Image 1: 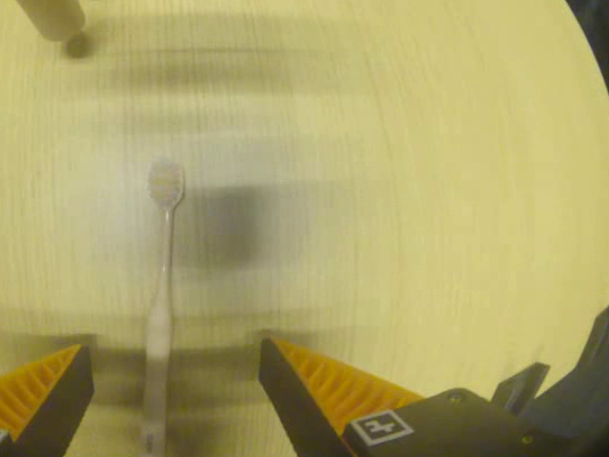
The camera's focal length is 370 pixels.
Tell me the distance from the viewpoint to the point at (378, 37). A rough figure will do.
Looks like 16 centimetres.
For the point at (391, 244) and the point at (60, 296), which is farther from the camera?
The farther one is the point at (391, 244).
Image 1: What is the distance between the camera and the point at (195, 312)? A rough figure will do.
About 14 centimetres.
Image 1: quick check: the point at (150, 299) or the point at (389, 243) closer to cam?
That's the point at (150, 299).
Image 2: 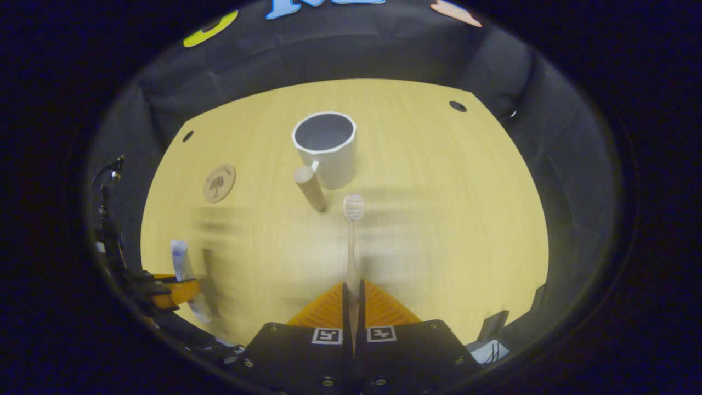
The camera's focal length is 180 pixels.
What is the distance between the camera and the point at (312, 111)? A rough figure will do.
About 31 centimetres from the camera.
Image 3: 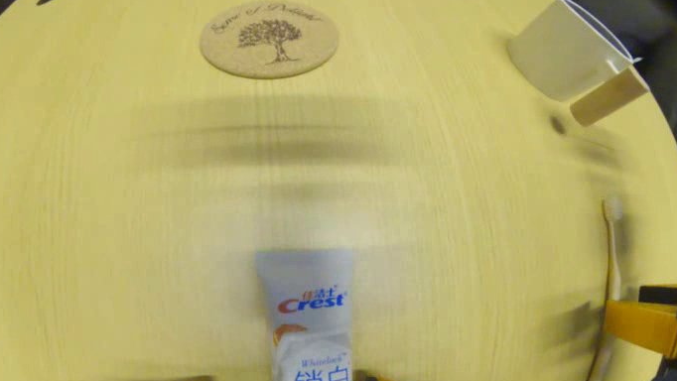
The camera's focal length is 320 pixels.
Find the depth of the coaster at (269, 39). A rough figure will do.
Somewhere near 20 centimetres.
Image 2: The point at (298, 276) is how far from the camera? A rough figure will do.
Roughly 20 centimetres.
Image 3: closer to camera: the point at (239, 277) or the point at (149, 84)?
Going with the point at (239, 277).
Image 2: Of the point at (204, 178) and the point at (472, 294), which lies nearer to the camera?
That's the point at (472, 294).
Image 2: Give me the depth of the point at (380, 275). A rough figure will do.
About 20 centimetres from the camera.
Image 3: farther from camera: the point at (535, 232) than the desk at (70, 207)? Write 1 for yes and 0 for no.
1
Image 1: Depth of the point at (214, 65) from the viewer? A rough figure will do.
The depth is 14 centimetres.
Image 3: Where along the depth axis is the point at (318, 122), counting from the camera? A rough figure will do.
Roughly 18 centimetres.
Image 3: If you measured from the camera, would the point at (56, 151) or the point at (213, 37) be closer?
The point at (56, 151) is closer.
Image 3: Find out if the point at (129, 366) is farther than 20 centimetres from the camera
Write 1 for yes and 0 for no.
0
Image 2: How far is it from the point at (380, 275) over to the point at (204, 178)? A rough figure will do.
Approximately 36 centimetres.
